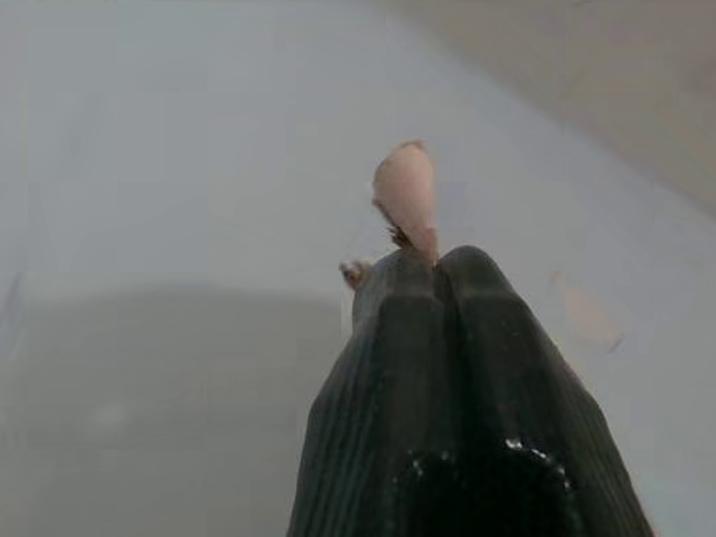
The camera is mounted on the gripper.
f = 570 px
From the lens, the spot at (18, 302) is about eighteen centimetres away.
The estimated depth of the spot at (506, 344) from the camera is seven centimetres.
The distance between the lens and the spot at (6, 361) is seventeen centimetres.
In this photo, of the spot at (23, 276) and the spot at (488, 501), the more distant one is the spot at (23, 276).
